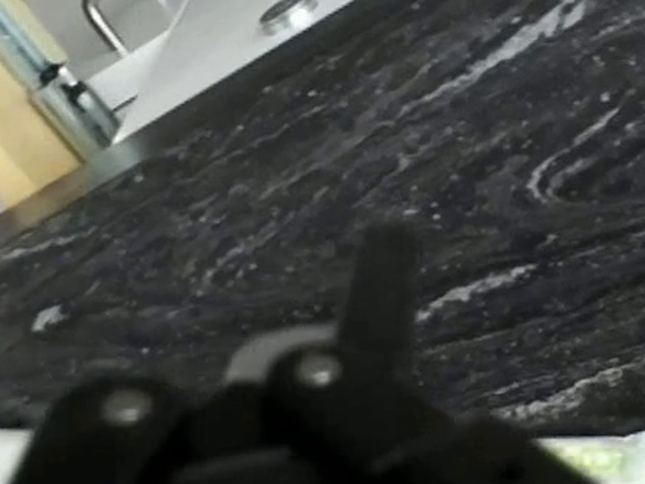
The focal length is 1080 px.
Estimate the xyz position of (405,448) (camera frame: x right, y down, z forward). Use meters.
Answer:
(0.008, 0.018, 0.096)

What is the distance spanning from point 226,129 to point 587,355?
141 millimetres

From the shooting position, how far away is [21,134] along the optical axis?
417 mm

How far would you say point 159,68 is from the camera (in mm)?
450

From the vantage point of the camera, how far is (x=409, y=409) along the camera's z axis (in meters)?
0.108

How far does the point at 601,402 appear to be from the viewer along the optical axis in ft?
1.200

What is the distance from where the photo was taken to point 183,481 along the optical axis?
111mm

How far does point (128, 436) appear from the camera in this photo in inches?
4.27

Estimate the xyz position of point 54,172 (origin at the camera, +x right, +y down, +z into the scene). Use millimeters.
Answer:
(-97, -27, 419)

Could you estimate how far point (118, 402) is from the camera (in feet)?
0.369

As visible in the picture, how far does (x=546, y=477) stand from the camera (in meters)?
0.091

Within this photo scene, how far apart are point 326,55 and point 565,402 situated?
147mm

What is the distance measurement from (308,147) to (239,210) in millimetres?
30

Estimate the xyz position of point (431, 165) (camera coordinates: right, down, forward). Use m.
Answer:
(0.033, -0.023, 0.326)

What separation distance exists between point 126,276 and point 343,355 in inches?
9.22

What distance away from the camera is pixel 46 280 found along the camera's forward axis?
34.9 cm
